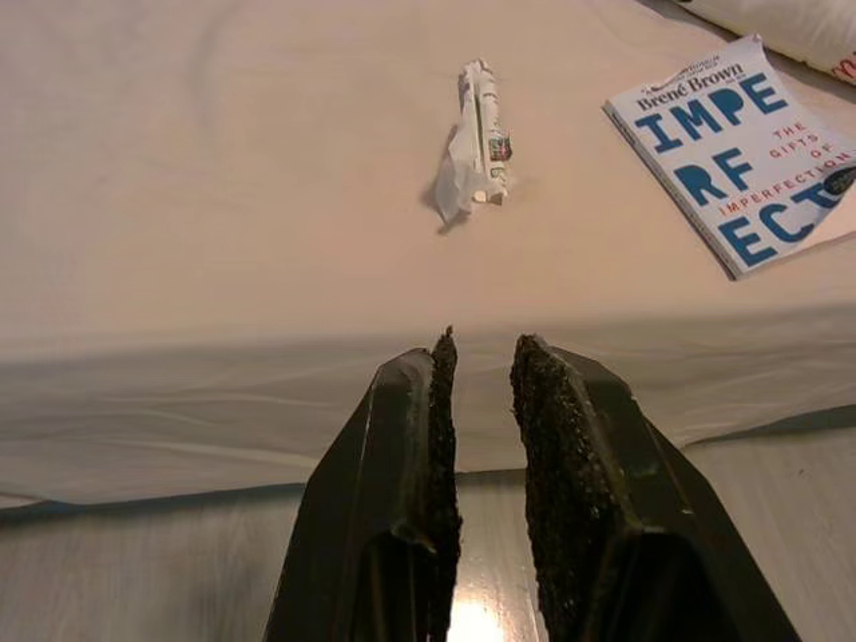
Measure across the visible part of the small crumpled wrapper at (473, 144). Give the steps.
True span ~ 5.0 cm
Edges: (450, 139), (512, 154)
Span in pixels = sqrt((512 - 450)**2 + (154 - 139)**2) = 64 px
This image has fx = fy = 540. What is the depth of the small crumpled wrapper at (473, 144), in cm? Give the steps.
Distance from the camera = focal length * true span / span in pixels = 540 * 5.0 / 64 = 42.2 cm
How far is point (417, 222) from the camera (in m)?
0.398
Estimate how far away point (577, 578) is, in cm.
6.7
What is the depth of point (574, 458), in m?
0.069
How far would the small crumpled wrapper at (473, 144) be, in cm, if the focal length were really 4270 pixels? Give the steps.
Distance from the camera = focal length * true span / span in pixels = 4270 * 5.0 / 64 = 333.6 cm
